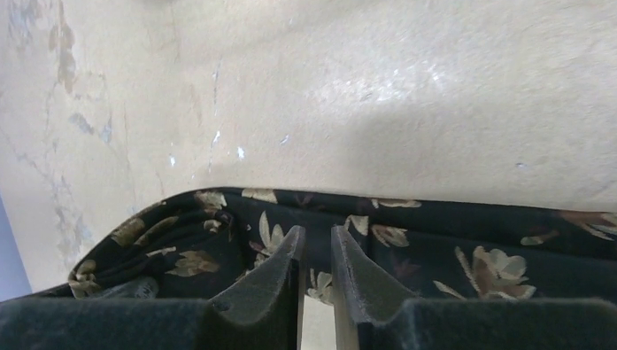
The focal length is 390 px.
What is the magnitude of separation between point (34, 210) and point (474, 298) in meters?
0.508

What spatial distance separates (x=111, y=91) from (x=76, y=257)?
0.226 m

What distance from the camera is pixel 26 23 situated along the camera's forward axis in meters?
0.359

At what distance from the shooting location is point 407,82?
16.6 cm

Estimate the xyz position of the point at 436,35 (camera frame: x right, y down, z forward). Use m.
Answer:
(0.051, -0.056, 0.154)

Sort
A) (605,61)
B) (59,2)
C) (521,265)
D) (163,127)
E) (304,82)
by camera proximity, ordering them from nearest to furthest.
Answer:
(605,61)
(521,265)
(304,82)
(163,127)
(59,2)

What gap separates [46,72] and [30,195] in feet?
0.605

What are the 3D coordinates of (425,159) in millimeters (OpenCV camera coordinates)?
(51, -7, 168)

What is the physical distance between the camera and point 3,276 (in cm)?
55.3

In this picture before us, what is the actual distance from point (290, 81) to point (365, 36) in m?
0.047

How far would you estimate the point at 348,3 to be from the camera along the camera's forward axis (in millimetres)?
174

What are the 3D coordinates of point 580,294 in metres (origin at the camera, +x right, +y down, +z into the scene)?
(0.099, 0.044, 0.134)

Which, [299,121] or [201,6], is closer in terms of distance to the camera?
[299,121]

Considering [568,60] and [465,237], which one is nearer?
[568,60]

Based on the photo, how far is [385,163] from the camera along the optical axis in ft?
0.591

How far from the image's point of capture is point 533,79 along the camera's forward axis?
0.137m

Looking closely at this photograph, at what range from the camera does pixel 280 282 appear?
0.292 ft

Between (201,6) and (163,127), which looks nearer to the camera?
(201,6)

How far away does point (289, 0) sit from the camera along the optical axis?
19.1 centimetres

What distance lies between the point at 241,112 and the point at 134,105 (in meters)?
0.111

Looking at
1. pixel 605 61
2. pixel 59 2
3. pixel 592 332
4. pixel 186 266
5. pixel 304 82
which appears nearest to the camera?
pixel 592 332

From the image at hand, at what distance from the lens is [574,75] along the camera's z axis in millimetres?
130

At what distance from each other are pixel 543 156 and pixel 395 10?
0.273 ft
